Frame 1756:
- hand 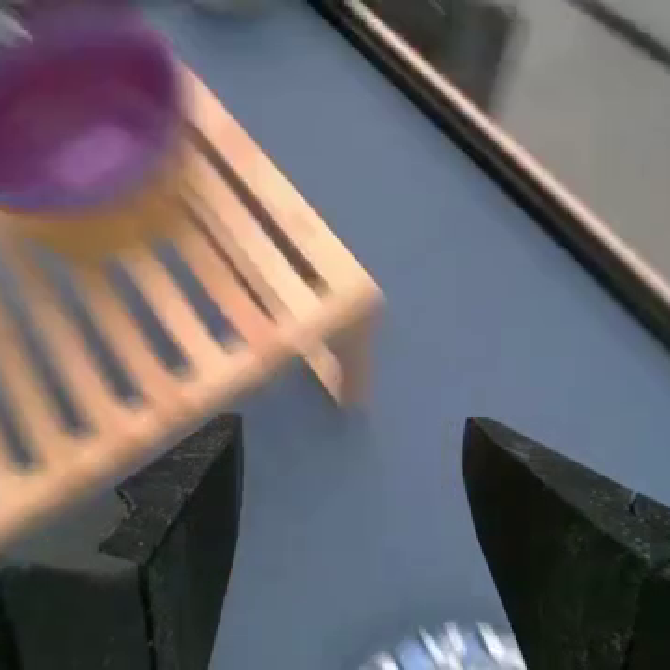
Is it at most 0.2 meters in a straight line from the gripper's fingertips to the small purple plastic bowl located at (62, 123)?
Nope

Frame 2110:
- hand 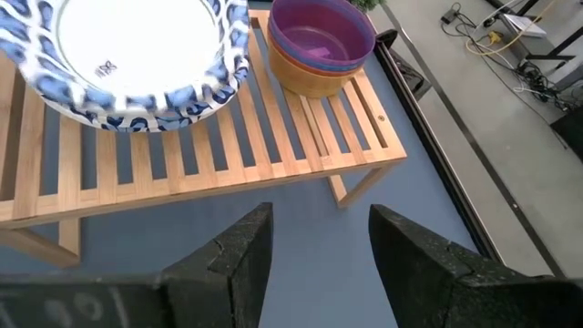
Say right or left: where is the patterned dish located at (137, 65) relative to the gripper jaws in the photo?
Left

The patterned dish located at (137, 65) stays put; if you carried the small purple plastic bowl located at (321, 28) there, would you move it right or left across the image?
Left

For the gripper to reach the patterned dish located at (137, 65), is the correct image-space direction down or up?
Up

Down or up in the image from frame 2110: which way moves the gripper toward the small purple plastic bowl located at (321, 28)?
Up

